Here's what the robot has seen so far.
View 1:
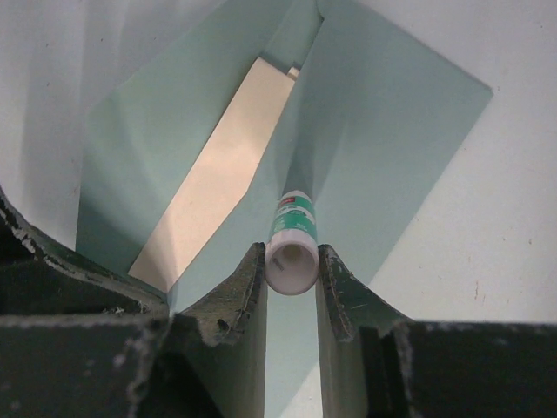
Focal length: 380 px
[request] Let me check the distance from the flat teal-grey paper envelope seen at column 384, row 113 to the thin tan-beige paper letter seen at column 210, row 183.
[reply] 9.5 cm
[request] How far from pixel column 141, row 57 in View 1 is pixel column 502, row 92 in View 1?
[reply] 18.1 cm
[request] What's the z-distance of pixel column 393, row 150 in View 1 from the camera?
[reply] 18.6 cm
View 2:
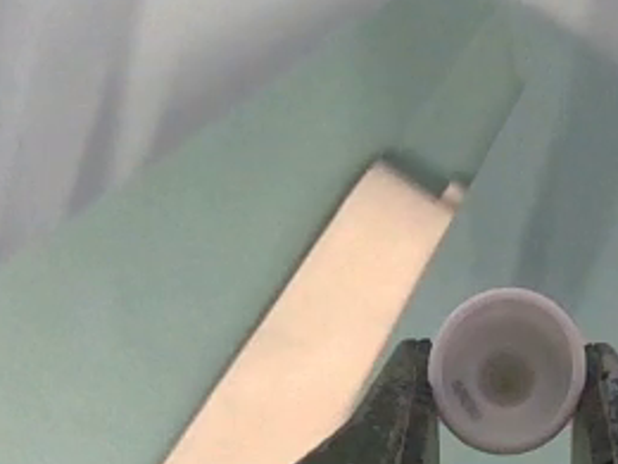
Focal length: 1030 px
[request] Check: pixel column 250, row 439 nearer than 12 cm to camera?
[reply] no
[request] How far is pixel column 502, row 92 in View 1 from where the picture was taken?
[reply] 18.0 cm
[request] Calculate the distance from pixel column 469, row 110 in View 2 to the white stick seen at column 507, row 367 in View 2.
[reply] 11.6 cm
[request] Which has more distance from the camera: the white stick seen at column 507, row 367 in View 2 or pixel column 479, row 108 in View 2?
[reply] pixel column 479, row 108 in View 2
